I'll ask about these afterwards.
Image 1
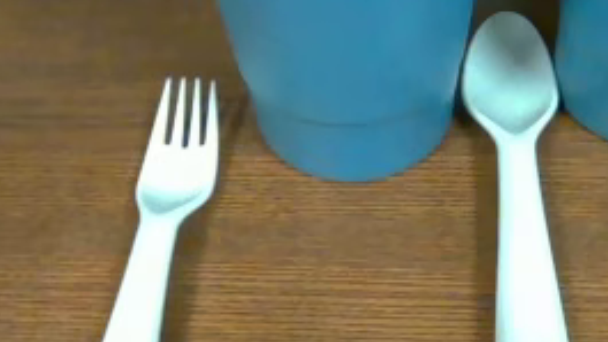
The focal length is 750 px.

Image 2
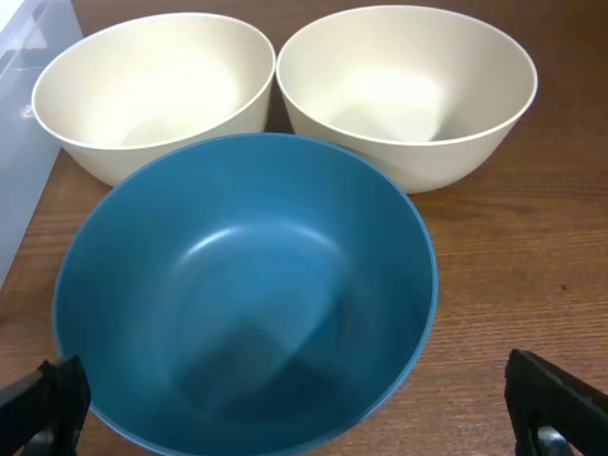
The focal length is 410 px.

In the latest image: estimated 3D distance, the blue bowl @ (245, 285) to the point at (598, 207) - 24.2 centimetres.
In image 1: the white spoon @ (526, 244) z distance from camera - 21.8 centimetres.
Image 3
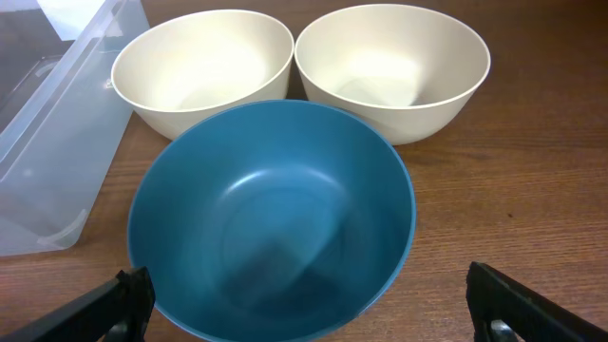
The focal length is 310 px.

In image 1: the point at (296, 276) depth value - 23.0 centimetres.
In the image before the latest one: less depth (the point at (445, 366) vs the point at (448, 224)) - The point at (445, 366).
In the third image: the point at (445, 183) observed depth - 26.2 centimetres.
